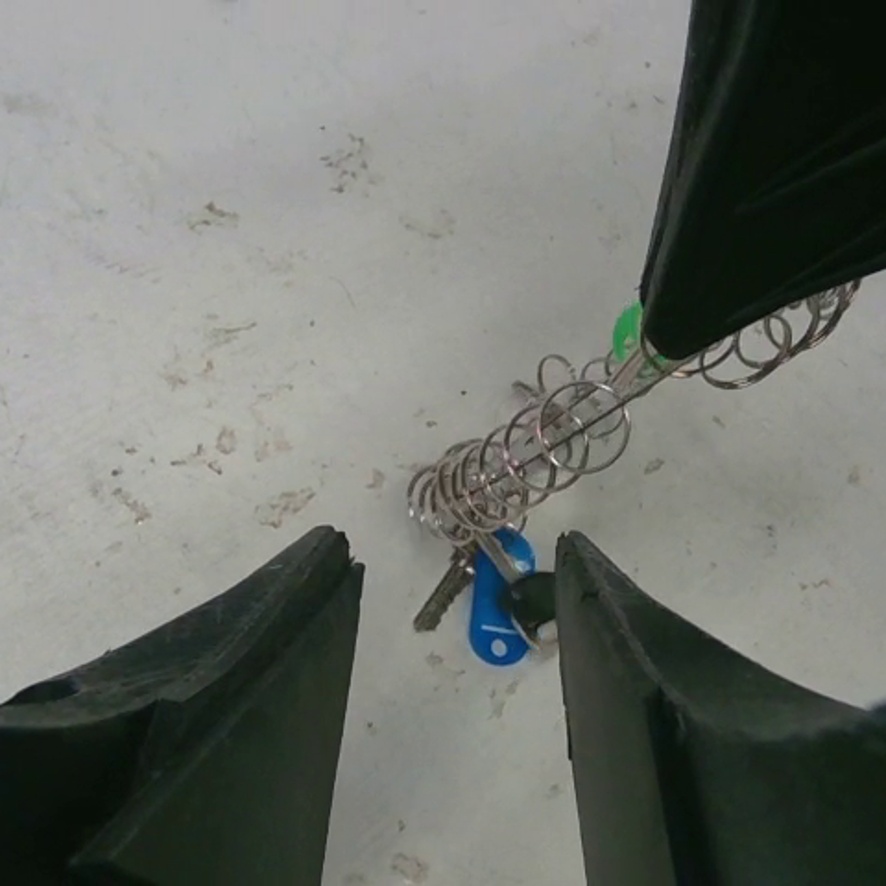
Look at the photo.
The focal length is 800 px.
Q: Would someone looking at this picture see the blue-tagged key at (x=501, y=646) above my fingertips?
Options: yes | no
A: no
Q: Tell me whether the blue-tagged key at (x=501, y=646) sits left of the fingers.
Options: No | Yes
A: No
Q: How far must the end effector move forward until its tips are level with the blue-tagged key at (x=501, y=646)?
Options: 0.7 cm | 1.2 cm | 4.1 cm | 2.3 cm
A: 4.1 cm
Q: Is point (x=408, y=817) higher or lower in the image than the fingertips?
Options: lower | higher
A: lower
